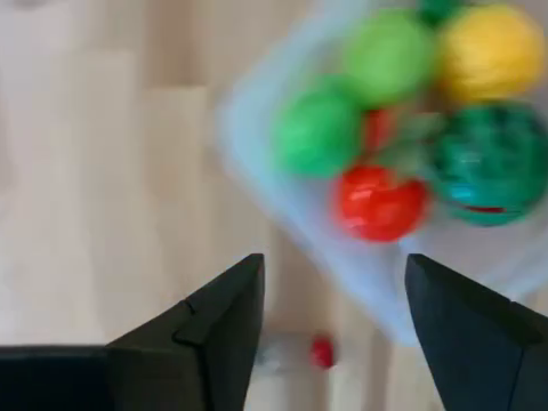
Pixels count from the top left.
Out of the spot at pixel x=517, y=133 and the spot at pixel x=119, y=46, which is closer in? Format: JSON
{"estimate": "spot at pixel x=517, y=133"}
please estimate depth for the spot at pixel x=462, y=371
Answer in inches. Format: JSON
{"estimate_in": 2.9}
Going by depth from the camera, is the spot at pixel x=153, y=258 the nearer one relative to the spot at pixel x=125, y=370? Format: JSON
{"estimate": false}
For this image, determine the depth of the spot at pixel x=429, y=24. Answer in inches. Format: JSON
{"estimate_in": 7.0}
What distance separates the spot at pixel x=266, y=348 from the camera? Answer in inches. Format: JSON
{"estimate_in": 11.0}
